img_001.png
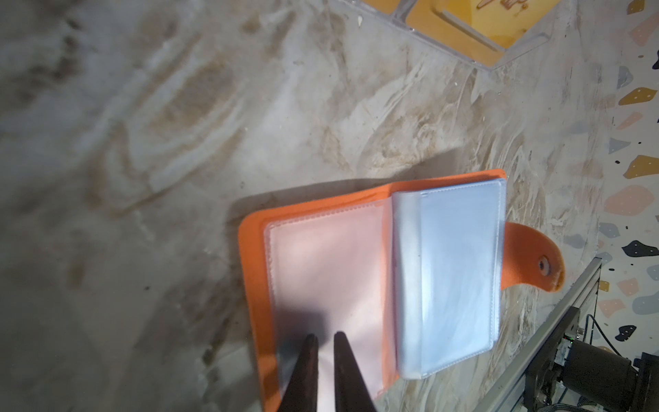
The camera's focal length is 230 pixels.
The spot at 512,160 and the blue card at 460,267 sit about 12.8cm from each other.
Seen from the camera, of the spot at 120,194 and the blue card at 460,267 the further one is the blue card at 460,267.
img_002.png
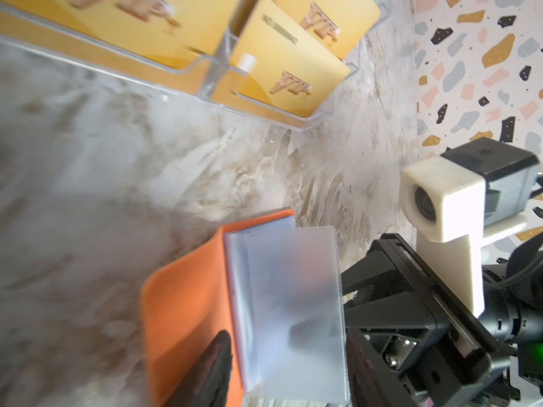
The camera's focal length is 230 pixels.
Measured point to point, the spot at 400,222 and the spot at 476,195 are 37.9cm apart.
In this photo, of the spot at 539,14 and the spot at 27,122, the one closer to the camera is the spot at 27,122.
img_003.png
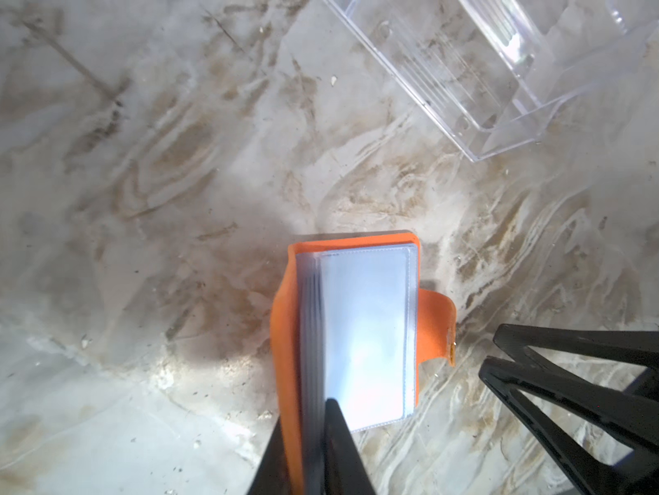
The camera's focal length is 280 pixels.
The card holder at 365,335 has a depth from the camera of 14.7cm.
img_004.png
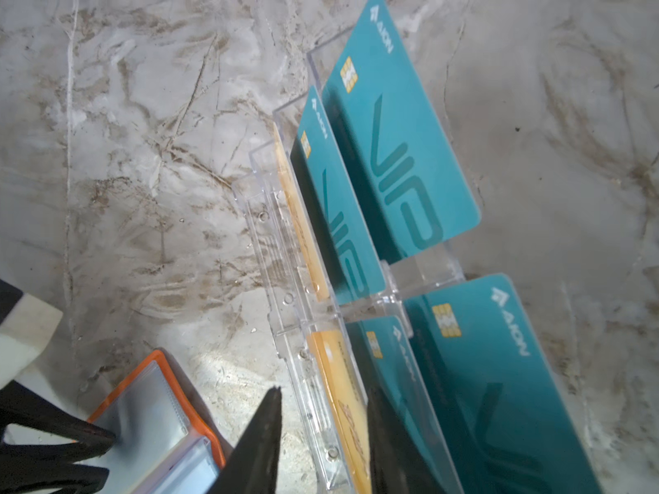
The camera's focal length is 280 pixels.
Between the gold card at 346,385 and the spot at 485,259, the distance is 12.2cm.
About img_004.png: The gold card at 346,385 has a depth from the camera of 12.2cm.
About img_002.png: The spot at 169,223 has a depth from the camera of 12.2cm.
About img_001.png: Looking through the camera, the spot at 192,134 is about 6.9cm away.
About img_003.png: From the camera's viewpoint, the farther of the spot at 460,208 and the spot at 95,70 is the spot at 460,208.
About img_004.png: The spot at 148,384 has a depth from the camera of 20.5cm.
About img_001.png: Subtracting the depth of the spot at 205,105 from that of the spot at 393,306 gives 4.8cm.
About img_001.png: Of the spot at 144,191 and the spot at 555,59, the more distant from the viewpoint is the spot at 555,59.
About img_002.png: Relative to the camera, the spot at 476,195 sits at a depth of 9.1cm.
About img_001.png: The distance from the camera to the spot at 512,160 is 19.5cm.
